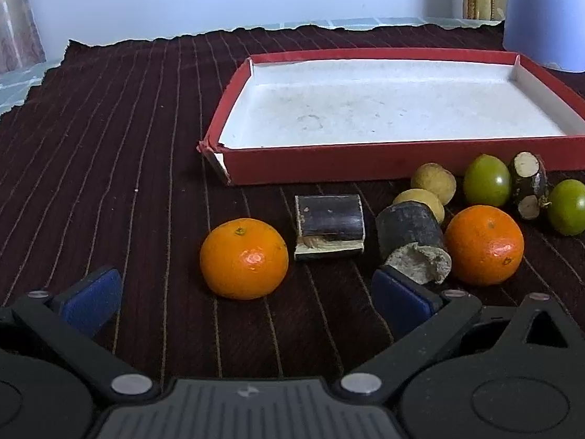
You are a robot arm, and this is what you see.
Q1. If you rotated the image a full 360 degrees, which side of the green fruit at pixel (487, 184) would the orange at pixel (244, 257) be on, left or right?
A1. Left.

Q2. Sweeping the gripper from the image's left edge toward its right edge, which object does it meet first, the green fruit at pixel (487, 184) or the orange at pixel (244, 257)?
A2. The orange.

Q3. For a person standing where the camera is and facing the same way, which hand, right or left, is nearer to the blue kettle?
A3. Right.

